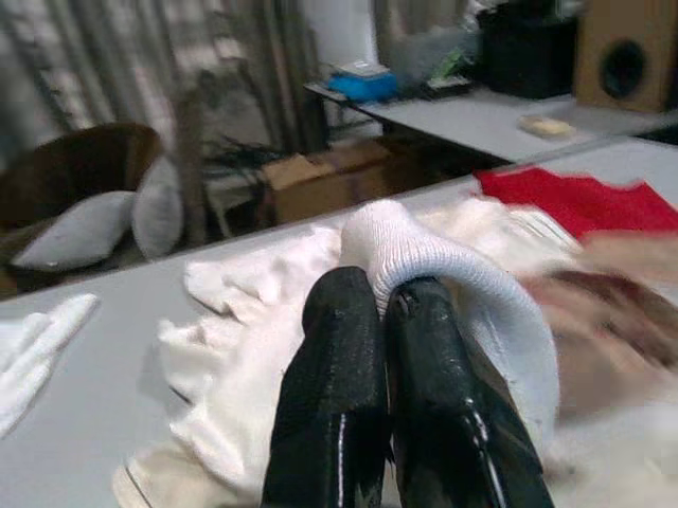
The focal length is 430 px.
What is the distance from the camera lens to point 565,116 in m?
0.894

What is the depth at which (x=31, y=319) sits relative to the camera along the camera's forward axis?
0.499 m

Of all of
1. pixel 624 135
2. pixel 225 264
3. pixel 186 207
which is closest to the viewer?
pixel 225 264

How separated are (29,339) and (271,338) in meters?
0.315

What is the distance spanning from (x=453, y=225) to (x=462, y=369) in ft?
1.278

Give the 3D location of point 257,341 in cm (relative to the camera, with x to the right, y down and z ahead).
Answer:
(-6.7, 6.6, 34.6)

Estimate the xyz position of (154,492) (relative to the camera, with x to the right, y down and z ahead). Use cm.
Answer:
(-11.8, 14.6, 27.0)

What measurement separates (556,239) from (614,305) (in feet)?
0.734

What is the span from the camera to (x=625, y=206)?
1.723 feet

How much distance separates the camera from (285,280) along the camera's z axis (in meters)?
0.476

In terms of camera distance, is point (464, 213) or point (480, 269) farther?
point (464, 213)

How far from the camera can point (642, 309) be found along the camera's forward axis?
205mm

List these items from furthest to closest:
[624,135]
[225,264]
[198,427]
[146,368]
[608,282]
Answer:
[624,135]
[225,264]
[146,368]
[198,427]
[608,282]

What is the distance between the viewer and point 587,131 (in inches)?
32.44

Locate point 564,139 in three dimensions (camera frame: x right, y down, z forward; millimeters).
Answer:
(419, -228, 809)

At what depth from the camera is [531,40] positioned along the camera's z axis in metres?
1.001

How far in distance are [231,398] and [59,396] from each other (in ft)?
0.714

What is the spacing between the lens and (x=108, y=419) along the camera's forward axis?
36.5 cm

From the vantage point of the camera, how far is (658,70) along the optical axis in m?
0.807

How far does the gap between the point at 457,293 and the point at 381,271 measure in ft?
0.057

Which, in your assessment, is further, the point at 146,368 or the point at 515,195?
the point at 515,195

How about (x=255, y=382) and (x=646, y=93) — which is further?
(x=646, y=93)

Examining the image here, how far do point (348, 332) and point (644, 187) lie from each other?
0.642 m
